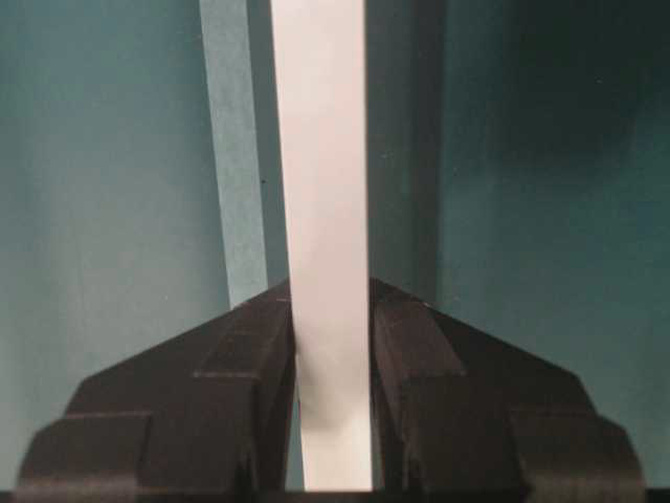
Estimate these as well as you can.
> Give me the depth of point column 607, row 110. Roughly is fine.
18 centimeters.
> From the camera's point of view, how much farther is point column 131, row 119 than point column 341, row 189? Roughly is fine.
7 centimeters.
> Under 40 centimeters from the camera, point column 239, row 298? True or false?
True.
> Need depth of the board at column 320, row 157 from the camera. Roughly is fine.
12 centimeters.
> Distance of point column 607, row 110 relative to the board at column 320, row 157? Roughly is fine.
10 centimeters.
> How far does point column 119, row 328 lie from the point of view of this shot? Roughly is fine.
22 centimeters.
